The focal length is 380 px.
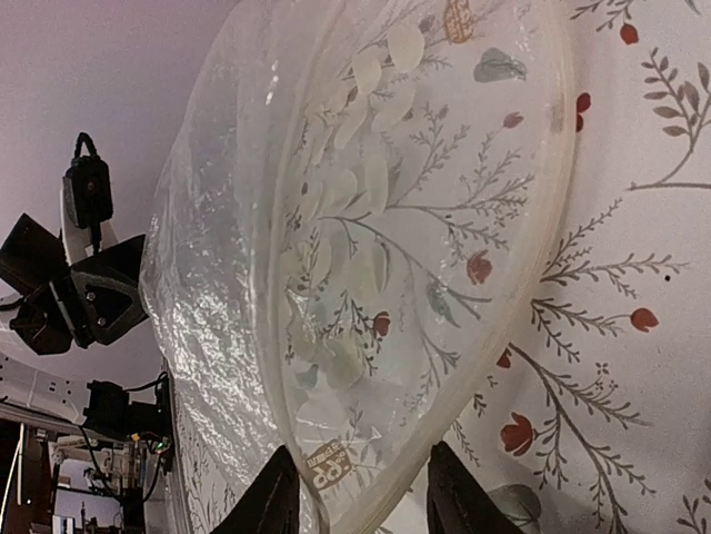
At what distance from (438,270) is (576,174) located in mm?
61

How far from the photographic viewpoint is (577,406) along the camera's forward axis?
8.2cm

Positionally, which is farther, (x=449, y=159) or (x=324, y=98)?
(x=324, y=98)

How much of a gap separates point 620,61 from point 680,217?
0.06m

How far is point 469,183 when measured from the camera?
0.14 meters

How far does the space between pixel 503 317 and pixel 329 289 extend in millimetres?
109

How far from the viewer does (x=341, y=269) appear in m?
0.20

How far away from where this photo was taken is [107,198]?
0.26m

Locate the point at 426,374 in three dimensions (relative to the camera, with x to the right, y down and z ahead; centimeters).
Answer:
(2.4, 3.9, 12.9)

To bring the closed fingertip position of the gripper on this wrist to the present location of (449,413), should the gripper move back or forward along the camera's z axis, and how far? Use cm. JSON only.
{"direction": "forward", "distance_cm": 2.2}

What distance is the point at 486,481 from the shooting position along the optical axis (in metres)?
0.10

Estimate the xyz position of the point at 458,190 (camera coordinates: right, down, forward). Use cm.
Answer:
(3.8, -2.8, 13.9)

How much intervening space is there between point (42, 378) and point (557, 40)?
690 millimetres

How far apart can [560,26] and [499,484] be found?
0.16 metres

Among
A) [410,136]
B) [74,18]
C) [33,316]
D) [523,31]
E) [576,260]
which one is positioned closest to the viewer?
[576,260]

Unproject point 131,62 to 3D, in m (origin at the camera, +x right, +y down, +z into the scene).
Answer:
(-0.406, -0.363, 0.531)

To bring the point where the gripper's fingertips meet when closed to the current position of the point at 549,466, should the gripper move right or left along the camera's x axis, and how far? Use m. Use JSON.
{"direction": "right", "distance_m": 0.050}

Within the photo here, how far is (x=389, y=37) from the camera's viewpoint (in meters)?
0.22

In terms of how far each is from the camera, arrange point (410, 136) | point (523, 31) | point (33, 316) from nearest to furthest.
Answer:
point (523, 31), point (410, 136), point (33, 316)

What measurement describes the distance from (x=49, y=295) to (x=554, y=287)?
397 millimetres

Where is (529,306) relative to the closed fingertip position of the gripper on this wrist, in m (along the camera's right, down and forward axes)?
(0.049, -0.040, 0.010)

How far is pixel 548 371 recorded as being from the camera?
92mm

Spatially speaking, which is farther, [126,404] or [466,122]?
[126,404]

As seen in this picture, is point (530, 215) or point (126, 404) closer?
point (530, 215)

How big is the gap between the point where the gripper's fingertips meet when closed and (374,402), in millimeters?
55

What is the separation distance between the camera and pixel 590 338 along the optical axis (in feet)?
0.28

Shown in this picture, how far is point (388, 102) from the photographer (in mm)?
200
